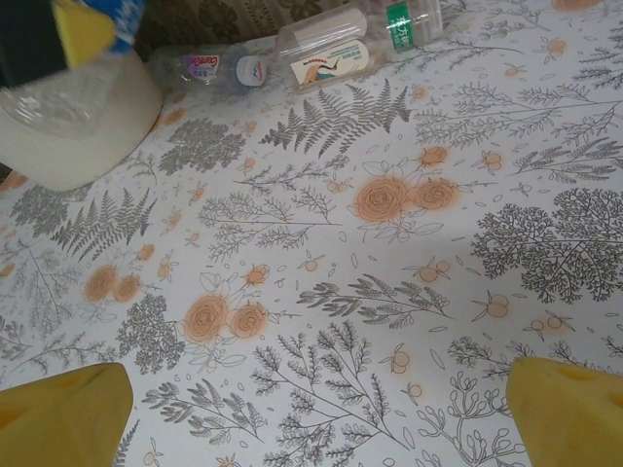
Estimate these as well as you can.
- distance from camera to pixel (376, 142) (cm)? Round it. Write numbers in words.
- thirty-four centimetres
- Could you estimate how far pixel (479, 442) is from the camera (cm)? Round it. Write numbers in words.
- twenty centimetres
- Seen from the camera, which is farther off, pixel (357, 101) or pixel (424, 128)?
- pixel (357, 101)
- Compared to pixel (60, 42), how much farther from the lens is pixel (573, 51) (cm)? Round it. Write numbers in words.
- ten centimetres
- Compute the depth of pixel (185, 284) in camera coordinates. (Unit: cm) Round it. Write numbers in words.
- thirty-four centimetres
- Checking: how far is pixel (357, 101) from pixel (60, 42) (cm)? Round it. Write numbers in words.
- twenty-five centimetres
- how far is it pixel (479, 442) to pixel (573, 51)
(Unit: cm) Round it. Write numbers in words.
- thirty-one centimetres
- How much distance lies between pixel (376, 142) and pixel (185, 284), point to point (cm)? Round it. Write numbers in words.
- twenty-one centimetres
